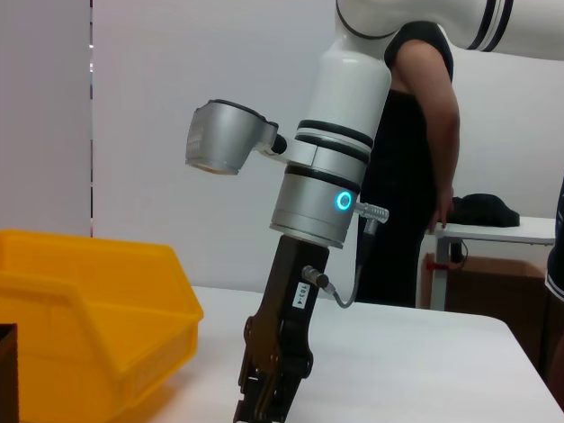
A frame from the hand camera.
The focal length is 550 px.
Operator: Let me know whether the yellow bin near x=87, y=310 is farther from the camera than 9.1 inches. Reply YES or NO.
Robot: YES
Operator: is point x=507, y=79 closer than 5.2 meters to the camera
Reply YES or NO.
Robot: YES
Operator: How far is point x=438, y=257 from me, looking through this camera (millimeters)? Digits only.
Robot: 2316
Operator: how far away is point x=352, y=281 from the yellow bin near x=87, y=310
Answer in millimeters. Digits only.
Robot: 497
